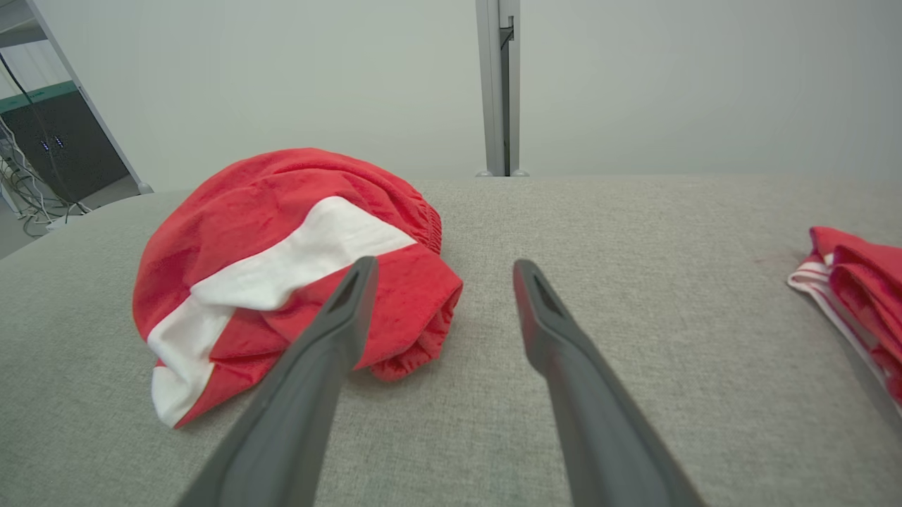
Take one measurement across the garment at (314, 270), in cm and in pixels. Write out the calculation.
Physical size ≈ 16.6 cm
Endpoints: (132, 310), (441, 243)
Size in pixels = √((441 − 132)² + (310 − 243)²) = 316 px
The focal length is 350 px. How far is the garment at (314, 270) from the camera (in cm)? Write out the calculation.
Depth = focal length × physical size ÷ size in pixels = 350 × 16.6 ÷ 316 = 18.4 cm
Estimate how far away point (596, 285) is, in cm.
21.4
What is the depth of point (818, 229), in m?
0.201
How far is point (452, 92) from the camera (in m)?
0.619
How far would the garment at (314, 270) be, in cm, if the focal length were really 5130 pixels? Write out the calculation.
Depth = focal length × physical size ÷ size in pixels = 5130 × 16.6 ÷ 316 = 269.5 cm
